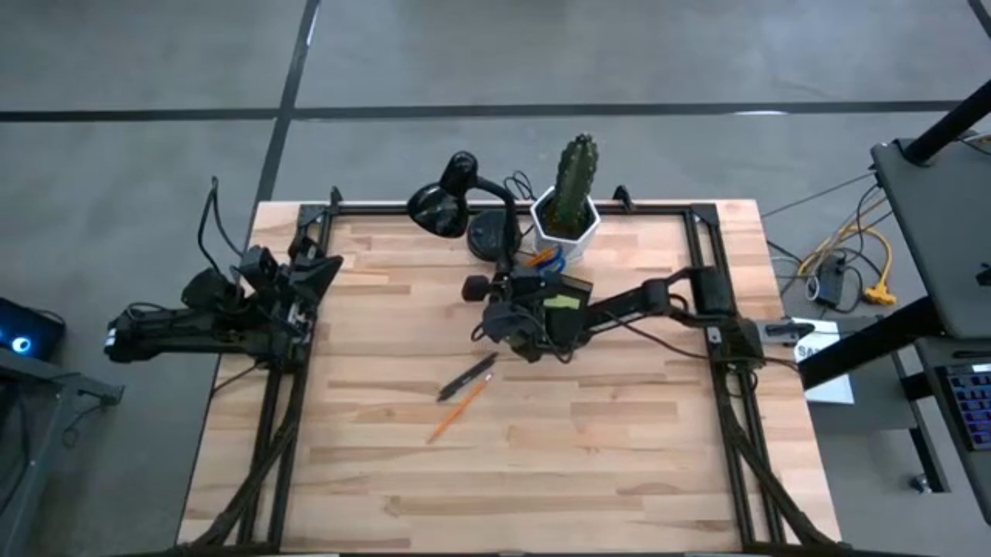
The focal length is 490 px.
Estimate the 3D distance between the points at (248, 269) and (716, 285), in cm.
66.9
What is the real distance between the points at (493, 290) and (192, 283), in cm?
47.7
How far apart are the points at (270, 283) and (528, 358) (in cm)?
44.2
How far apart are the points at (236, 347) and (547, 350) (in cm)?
57.0
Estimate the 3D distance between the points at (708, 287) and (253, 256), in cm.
66.2
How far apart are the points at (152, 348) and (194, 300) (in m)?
0.286
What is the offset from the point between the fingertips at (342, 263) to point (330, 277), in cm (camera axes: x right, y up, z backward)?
-2.0, -2.1, -0.3
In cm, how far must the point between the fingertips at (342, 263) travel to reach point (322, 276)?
3.5
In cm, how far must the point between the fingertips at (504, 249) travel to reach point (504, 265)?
4.7
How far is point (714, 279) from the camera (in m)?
0.710
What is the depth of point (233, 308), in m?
0.735
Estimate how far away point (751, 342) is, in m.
0.874
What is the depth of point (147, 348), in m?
0.884
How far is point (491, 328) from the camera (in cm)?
79.1
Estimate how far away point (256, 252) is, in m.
0.724
